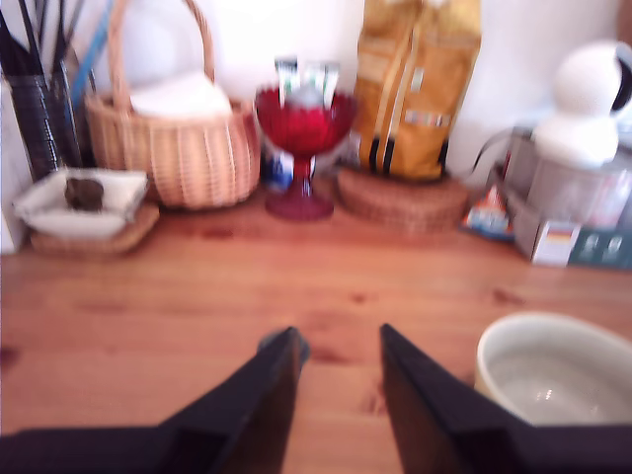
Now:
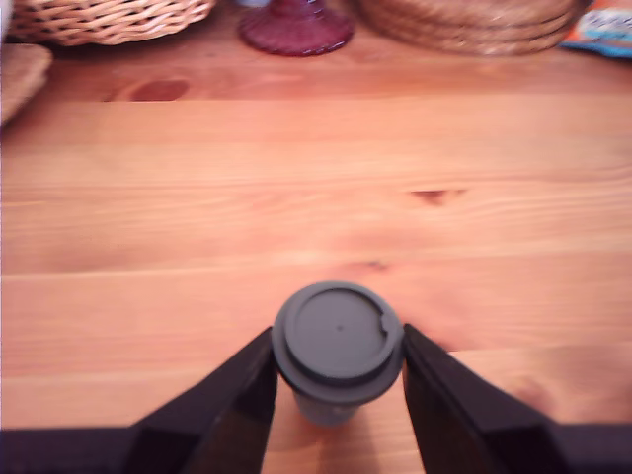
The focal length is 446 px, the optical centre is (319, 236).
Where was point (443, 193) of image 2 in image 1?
[366, 298]
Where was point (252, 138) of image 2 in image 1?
[266, 263]
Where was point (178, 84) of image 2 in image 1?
[228, 232]
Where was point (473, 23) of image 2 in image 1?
[401, 211]
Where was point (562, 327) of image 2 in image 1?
hidden
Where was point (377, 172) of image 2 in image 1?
[332, 285]
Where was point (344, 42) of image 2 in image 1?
[326, 216]
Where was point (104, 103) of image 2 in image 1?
[187, 239]
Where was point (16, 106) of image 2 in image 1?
[141, 236]
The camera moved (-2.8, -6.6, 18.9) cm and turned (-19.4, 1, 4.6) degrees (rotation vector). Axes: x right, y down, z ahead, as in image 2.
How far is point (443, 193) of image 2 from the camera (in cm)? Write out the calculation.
Match in image 1: (366, 298)
Lens distortion: small
Corrected for the turn = (366, 298) rotated by (19.4, -1, -4.6) degrees = (357, 142)
Shift in x = 357 − 443 = -86 px
Pixels from centre = 357 − 319 = 38 px
Depth = (focal length × move right − pixels from centre × move ahead) / shift = (446 × (-2.8) − 38 × 18.9) / (-86) = (-1248.8 − 718.2) / (-86) = -1967 / (-86) = 22.9 cm
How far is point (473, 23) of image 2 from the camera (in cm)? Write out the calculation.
Match in image 1: (401, 211)
Lens distortion: small
Corrected for the turn = (401, 211) rotated by (19.4, -1, -4.6) degrees = (391, 44)
Shift in x = 391 − 473 = -82 px
Pixels from centre = 391 − 319 = 72 px
Depth = (focal length × move right − pixels from centre × move ahead) / shift = (446 × (-2.8) − 72 × 18.9) / (-82) = (-1248.8 − 1360.8) / (-82) = -2609.6 / (-82) = 31.8 cm
